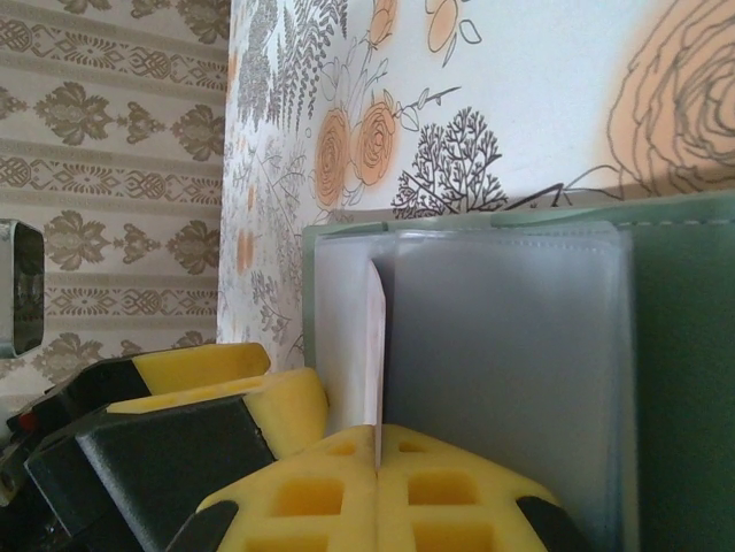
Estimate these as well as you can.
Compute the depth of point [190, 307] in camera coordinates. Answer in centimeters. Reply in plain English.
Answer:
Its depth is about 57.2 centimetres.
Compute the depth of point [70, 519] in camera coordinates. Answer in centimeters. Reply in plain English.
Answer:
Its depth is about 9.9 centimetres.
Compute the depth of point [278, 161] in camera coordinates. Answer in centimeters. Reply in plain English.
Answer:
Its depth is about 26.4 centimetres.
Compute the depth of point [239, 447] in camera coordinates. Answer in centimeters. Reply in plain English.
Answer:
Its depth is about 11.3 centimetres.
Compute the depth of point [438, 84] in camera coordinates. Answer in centimeters. Reply in plain English.
Answer:
Its depth is about 11.1 centimetres.
Compute the depth of point [173, 222] in camera coordinates. Answer in centimeters. Reply in plain English.
Answer:
Its depth is about 55.4 centimetres.
Find the real distance, not the image one, between point [70, 519] and point [173, 222]. Answer in centimeters. Reply in plain English.
Answer:
Roughly 50.2 centimetres in a straight line.
